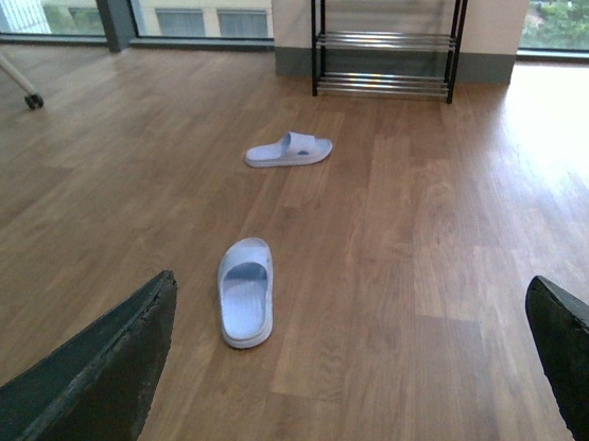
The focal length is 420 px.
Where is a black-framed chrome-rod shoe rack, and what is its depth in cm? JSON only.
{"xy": [330, 77], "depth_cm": 172.8}
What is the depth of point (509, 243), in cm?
87.8
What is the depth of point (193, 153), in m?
1.229
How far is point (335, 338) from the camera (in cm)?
68.6
